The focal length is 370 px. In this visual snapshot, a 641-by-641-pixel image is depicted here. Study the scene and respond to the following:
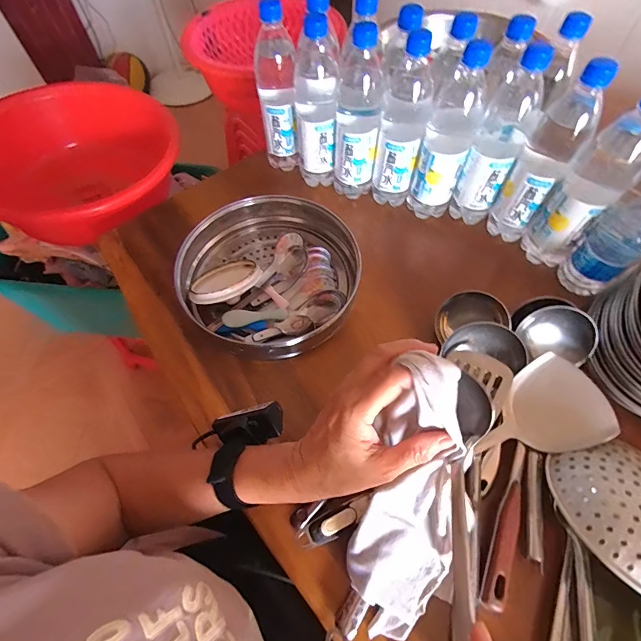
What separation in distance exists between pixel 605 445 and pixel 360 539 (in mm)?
277

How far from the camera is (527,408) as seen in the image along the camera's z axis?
42.1 centimetres

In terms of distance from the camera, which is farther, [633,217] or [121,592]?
[633,217]

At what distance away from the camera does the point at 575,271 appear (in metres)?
0.539

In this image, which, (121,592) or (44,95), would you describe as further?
(44,95)

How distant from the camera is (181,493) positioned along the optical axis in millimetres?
334

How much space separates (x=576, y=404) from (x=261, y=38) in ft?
2.009

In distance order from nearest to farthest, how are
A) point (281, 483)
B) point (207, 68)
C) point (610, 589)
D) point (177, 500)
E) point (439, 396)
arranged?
1. point (439, 396)
2. point (281, 483)
3. point (177, 500)
4. point (610, 589)
5. point (207, 68)

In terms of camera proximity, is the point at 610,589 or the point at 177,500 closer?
the point at 177,500

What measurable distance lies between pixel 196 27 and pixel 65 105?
1.079 ft

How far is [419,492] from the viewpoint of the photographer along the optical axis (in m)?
0.320

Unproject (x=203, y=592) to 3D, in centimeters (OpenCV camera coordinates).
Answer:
(-8.1, 18.7, 25.2)

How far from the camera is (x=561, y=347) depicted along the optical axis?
459 millimetres

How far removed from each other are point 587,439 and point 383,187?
43.1cm

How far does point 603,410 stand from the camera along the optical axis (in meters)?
0.397

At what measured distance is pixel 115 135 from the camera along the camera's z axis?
0.868 meters

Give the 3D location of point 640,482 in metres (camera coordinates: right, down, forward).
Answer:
(0.300, 0.152, 0.354)

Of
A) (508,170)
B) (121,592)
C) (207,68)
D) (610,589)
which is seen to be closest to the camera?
(121,592)

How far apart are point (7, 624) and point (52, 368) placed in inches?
55.96

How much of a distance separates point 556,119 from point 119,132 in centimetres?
90.2

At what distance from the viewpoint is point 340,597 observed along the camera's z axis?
1.203 ft

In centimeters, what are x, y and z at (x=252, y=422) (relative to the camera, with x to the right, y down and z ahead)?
(-6.8, 10.1, 36.2)

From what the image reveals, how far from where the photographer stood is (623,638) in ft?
1.199
